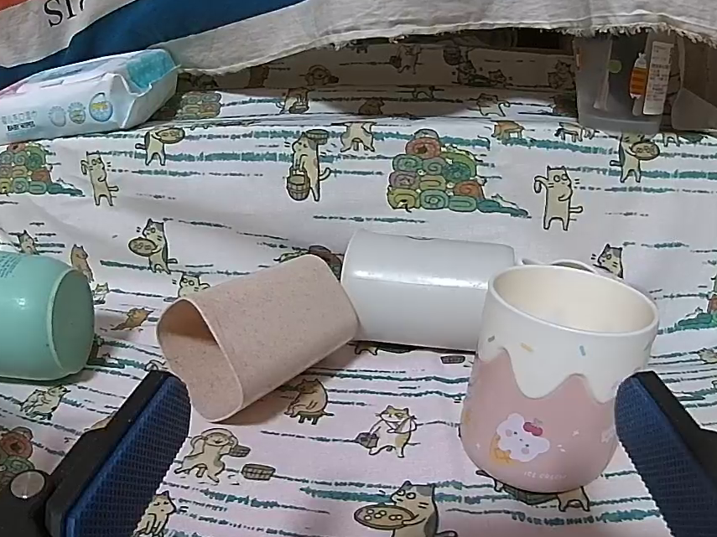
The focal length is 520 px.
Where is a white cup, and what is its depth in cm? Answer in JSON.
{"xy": [423, 286], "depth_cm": 32.8}
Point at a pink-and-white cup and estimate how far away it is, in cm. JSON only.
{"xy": [559, 380], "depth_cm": 19.7}
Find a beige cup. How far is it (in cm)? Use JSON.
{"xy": [256, 338], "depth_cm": 25.9}
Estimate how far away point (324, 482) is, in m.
0.23
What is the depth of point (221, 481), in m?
0.22
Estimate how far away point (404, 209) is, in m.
0.40
